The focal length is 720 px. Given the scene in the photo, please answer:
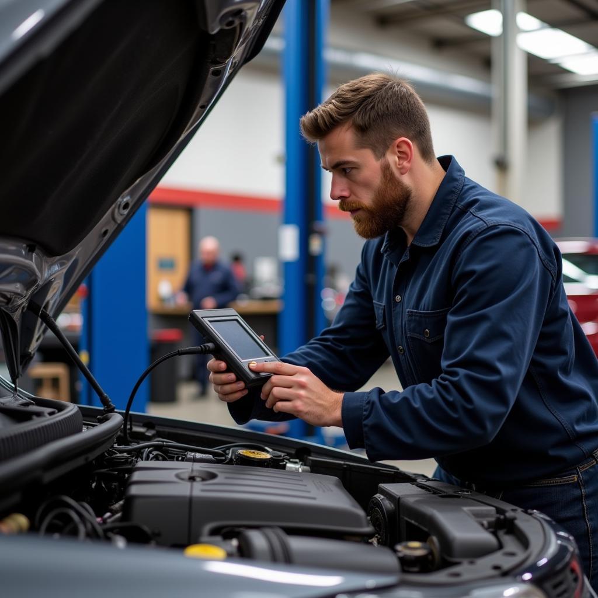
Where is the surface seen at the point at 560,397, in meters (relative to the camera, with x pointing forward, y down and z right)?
(1.48, 0.20, 0.54)

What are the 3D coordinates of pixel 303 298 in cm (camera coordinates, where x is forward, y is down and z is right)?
(471, -1, 3)

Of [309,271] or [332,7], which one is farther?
[332,7]

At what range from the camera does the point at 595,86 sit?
49.9 feet

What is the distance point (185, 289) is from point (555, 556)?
6949 mm

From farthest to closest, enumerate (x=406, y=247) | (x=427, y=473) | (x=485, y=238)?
(x=427, y=473) → (x=406, y=247) → (x=485, y=238)

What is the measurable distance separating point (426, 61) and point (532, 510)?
12068 mm

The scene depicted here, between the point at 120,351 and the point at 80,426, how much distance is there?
8.29 ft

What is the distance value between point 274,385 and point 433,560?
1.53 feet

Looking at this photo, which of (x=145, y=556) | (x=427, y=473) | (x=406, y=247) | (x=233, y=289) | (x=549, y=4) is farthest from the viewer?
(x=549, y=4)

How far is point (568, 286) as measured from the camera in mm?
5449

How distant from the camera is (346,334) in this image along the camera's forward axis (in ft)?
6.11

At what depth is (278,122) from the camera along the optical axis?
10805 mm

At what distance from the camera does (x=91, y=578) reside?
83cm

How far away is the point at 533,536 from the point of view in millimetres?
1141

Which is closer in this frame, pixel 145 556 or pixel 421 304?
pixel 145 556

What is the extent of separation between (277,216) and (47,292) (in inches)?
382

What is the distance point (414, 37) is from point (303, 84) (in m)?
8.30

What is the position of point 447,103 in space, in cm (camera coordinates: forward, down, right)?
(1269, -344, 261)

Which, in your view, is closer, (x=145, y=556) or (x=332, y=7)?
(x=145, y=556)

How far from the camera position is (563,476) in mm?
1466

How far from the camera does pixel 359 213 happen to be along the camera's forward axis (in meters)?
1.60

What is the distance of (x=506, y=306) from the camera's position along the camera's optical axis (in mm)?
1331
